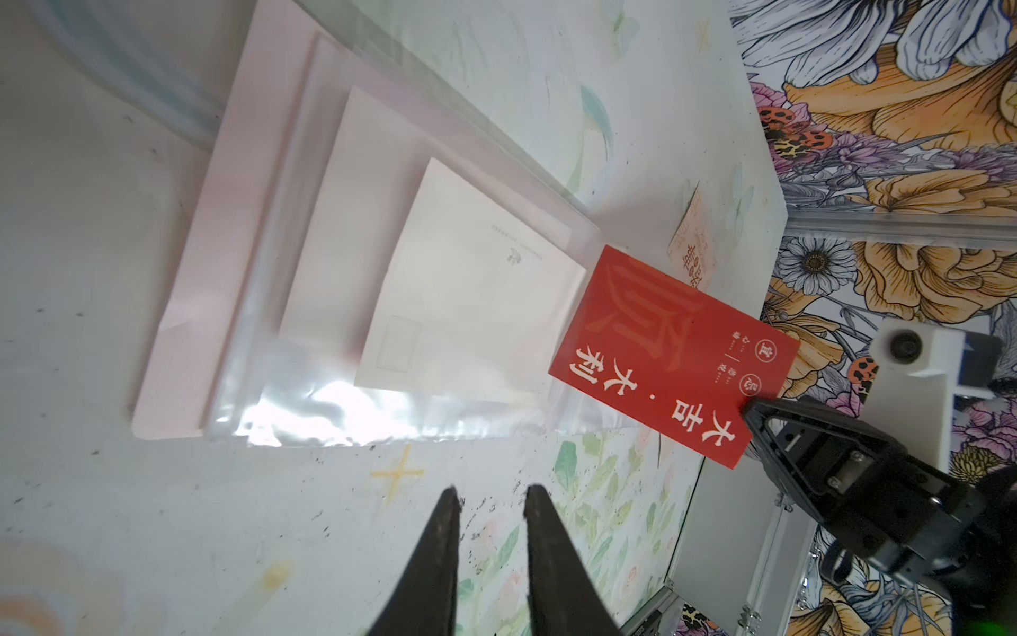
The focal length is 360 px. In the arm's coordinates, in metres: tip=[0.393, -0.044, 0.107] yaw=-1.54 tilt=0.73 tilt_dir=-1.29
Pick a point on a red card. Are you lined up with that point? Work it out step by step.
Red card: pixel (662, 352)
Where the gripper would land if lowered straight down: (364, 379)
Error right in the picture: about 0.181 m
Error up in the picture: about -0.024 m, ignoring height (the point only appears above the landing spot because of the viewpoint)
Picture right, in the arm's axes = (cos(yaw), sin(yaw)) = (cos(-1.54), sin(-1.54)) = (0.031, -1.000)
Picture up, in the arm's axes = (-sin(yaw), cos(yaw)) = (1.000, 0.031)
Move = error right * picture right + error up * picture up = 0.181 * (0.031, -1.000) + (-0.024) * (1.000, 0.031) = (-0.018, -0.182) m
New position = tip + move = (0.393, -0.044) + (-0.018, -0.182) = (0.375, -0.226) m
Length of the move = sqrt((-0.018)^2 + (-0.182)^2) = 0.183 m
Lined up (within 0.02 m)? 0.183 >= 0.02, so no
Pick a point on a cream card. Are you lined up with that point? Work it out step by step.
Cream card: pixel (482, 285)
Where the gripper would land if lowered straight down: (364, 379)
Error right in the picture: about 0.066 m
Error up in the picture: about 0.030 m
Picture right, in the arm's axes = (cos(yaw), sin(yaw)) = (cos(-1.54), sin(-1.54)) = (0.031, -1.000)
Picture up, in the arm's axes = (-sin(yaw), cos(yaw)) = (1.000, 0.031)
Move = error right * picture right + error up * picture up = 0.066 * (0.031, -1.000) + 0.030 * (1.000, 0.031) = (0.032, -0.065) m
New position = tip + move = (0.393, -0.044) + (0.032, -0.065) = (0.425, -0.109) m
Length of the move = sqrt(0.032^2 + (-0.065)^2) = 0.072 m
Lined up (within 0.02 m)? 0.072 >= 0.02, so no
